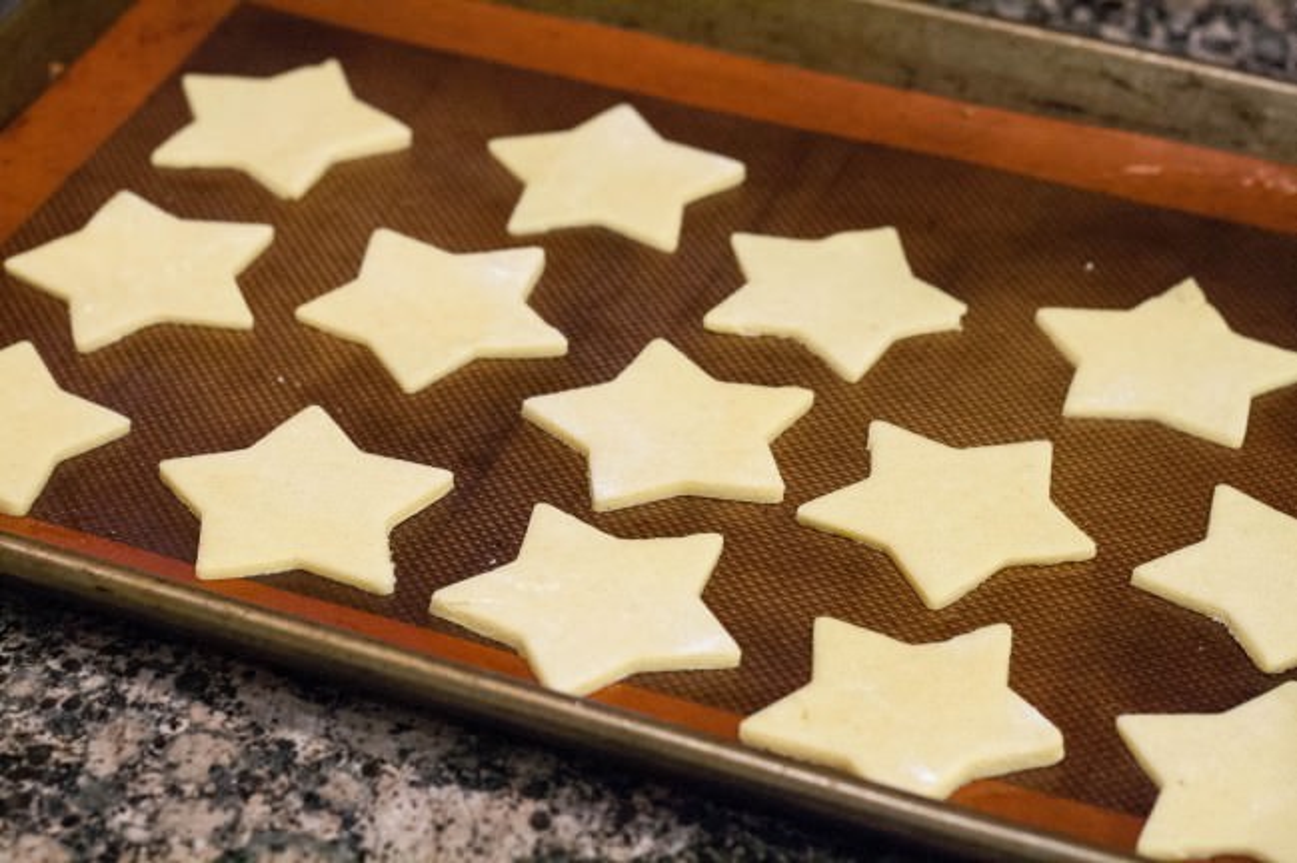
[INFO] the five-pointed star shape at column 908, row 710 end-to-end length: 71 millimetres
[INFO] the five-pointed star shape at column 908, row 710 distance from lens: 542 millimetres
